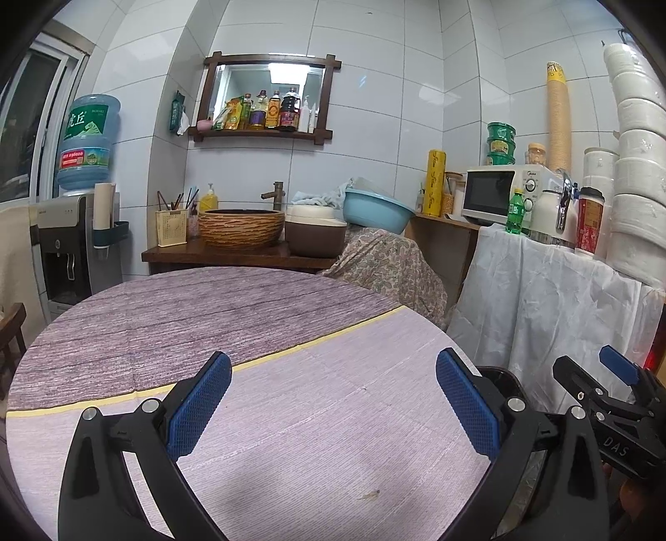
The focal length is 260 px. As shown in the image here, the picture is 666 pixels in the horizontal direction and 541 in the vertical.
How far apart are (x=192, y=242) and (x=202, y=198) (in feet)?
0.897

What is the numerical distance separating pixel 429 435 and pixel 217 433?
0.221 metres

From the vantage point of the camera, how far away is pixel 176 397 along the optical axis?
0.070 metres

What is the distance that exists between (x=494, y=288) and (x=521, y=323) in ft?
0.561

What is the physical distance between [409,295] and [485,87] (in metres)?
1.224

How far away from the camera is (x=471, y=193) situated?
3.293ft

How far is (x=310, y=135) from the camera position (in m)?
1.144

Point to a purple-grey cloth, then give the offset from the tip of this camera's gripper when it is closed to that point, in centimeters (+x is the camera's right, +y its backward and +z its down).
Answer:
(266,316), offset (-12.3, -32.2, 3.3)

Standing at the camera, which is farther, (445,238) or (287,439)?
(445,238)

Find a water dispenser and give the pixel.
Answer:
(79, 233)

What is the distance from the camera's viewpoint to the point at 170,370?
26.7cm

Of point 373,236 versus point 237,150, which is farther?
point 237,150

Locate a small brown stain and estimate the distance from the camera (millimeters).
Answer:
[368,495], 158 millimeters

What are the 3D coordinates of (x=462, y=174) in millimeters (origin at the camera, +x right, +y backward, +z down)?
(658, -1119, -537)

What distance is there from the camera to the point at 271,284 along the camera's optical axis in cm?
60.6

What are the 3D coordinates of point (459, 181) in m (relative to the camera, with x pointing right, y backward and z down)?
(0.622, -1.094, -0.487)

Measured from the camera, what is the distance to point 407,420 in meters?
0.250

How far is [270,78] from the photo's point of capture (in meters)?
1.064

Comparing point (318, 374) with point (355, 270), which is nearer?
point (318, 374)

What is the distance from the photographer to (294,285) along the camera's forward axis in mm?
623
